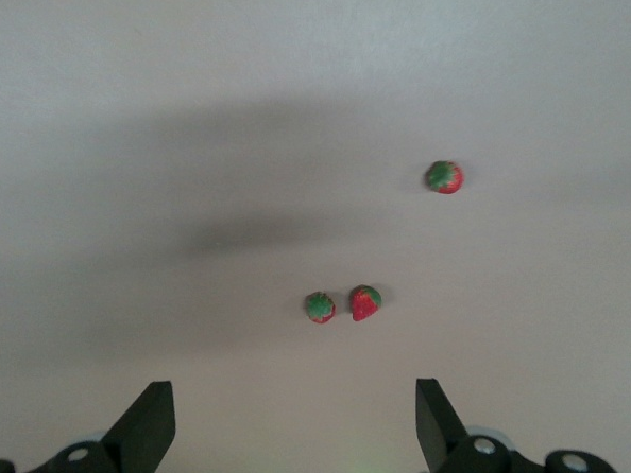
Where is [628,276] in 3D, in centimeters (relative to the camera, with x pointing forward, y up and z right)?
(44.9, -4.5, 35.0)

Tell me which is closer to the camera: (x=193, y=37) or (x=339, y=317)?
(x=193, y=37)

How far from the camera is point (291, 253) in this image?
17.78 inches

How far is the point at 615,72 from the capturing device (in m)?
0.370

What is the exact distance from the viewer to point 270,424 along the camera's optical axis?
546 mm

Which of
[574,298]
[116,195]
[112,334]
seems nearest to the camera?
[116,195]

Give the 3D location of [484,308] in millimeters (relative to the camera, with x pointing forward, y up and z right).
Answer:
(470, -83, 196)

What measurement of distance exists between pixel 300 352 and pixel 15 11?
1.457 feet

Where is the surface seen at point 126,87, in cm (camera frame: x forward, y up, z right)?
(39.1, 14.2, -17.9)

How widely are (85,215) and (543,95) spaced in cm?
47.9

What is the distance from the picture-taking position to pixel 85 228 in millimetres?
449

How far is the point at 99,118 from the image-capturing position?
0.402 meters

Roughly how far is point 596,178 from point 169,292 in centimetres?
47.4

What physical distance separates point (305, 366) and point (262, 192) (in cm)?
22.7

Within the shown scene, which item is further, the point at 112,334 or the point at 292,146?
the point at 112,334

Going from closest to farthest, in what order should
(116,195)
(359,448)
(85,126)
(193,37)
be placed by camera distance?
(193,37) < (85,126) < (116,195) < (359,448)

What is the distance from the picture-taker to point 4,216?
0.447m

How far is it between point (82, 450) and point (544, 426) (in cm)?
59.7

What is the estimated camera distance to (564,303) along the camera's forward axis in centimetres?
46.5

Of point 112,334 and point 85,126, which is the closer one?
point 85,126

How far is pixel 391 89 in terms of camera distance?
1.260 ft

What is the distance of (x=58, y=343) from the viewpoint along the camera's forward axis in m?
0.507

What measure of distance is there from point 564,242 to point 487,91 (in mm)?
187
